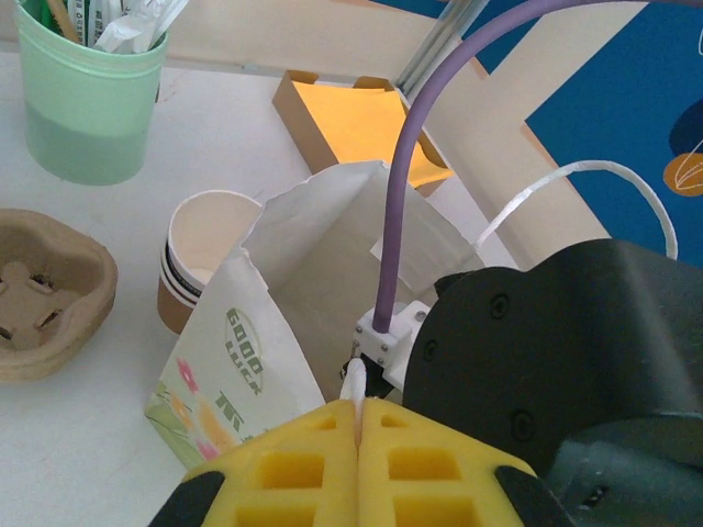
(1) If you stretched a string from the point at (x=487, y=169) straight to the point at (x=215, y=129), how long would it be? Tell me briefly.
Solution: 0.510 m or so.
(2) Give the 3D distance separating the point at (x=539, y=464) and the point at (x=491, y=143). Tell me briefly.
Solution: Best guess: 0.806 m.
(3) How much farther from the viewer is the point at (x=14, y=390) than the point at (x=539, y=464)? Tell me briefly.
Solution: Approximately 0.238 m.
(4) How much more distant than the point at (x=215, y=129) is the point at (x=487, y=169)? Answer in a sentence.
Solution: The point at (x=487, y=169) sits 0.271 m further back.
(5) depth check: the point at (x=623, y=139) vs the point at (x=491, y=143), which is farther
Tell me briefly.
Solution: The point at (x=491, y=143), by depth.
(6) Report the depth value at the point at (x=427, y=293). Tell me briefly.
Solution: 0.248 m.
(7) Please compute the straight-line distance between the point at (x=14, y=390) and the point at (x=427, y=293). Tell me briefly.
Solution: Roughly 0.310 m in a straight line.
